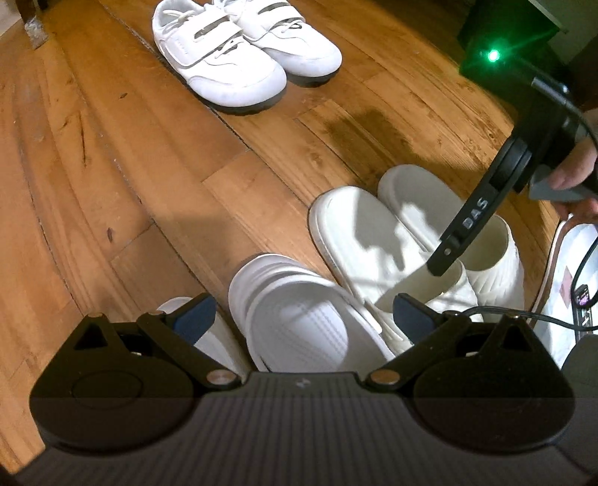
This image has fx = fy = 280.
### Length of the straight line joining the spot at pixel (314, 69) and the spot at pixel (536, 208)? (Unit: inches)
Just about 17.9 inches.

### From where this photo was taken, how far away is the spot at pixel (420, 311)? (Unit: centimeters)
The camera is 11.1 centimeters from the spot at pixel (420, 311).

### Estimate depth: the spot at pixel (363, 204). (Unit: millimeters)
295 millimeters from the camera.

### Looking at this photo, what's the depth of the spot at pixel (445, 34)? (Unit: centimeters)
49.2 centimeters from the camera.

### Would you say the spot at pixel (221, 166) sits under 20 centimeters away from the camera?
no

